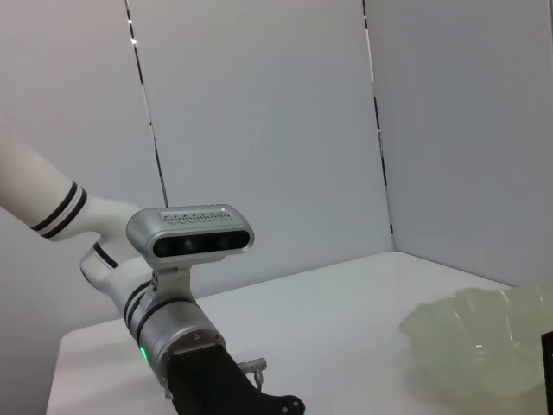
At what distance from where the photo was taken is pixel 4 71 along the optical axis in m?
0.777

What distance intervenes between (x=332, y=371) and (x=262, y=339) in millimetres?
139

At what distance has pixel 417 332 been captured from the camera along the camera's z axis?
50.1 cm

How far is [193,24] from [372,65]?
0.321 m

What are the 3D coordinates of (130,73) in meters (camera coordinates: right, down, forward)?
(-0.239, -0.213, 0.830)

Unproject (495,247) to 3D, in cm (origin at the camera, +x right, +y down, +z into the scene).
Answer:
(30.0, 5.4, 74.3)

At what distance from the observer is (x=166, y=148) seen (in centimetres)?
86.1

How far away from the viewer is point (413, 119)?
862mm

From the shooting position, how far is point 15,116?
78.9 cm

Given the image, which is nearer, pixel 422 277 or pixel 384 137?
pixel 422 277

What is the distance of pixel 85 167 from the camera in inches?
32.56

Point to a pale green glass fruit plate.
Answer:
(484,337)

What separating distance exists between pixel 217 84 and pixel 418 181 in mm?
374

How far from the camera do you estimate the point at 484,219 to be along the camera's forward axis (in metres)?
0.752

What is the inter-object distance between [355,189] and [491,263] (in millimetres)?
293

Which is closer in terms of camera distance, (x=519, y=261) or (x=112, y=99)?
(x=519, y=261)

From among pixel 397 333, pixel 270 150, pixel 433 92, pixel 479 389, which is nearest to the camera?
pixel 479 389

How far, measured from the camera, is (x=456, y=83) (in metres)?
0.744
